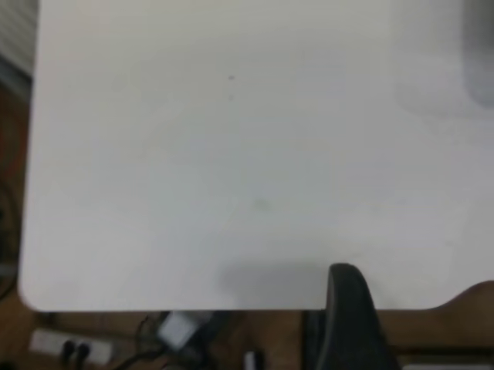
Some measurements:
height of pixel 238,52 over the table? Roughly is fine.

Roughly 0 centimeters.

